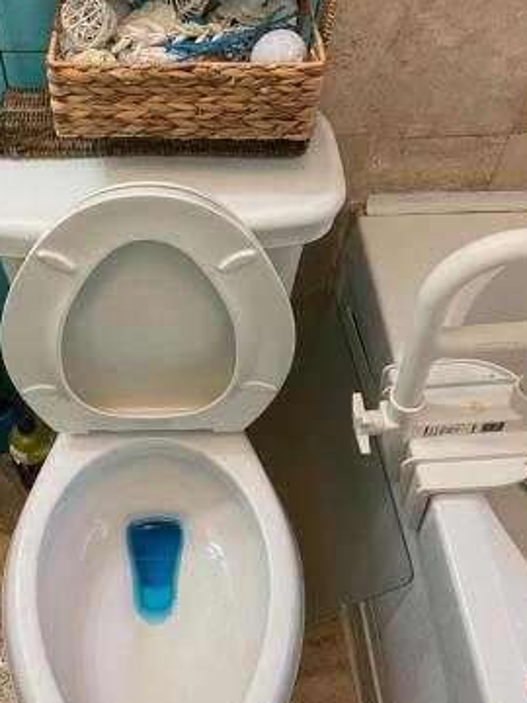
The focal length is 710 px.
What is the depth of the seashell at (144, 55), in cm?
78.1
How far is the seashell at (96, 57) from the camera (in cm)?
77.6
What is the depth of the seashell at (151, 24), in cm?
82.3
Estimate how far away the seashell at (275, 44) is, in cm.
78.2
